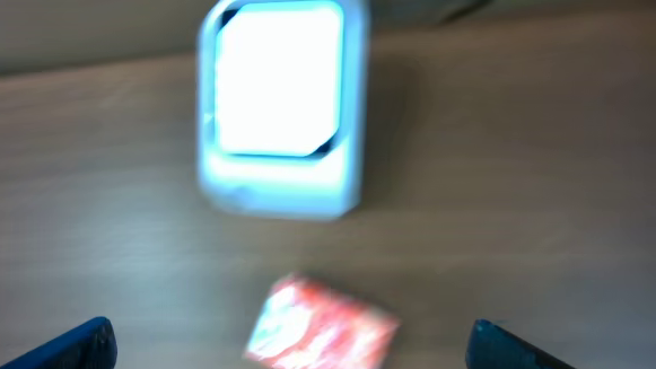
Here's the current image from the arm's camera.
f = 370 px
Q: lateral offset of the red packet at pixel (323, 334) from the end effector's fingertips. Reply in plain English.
To line the gripper up with the red packet at pixel (323, 334), it needs to move 0.019 metres to the right.

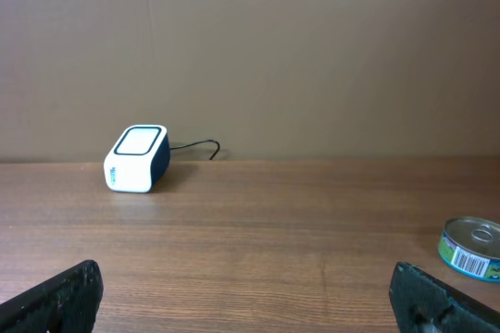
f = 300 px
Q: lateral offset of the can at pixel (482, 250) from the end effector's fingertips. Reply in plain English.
To line the gripper up with the can at pixel (482, 250), it needs to move 0.258 metres to the right.

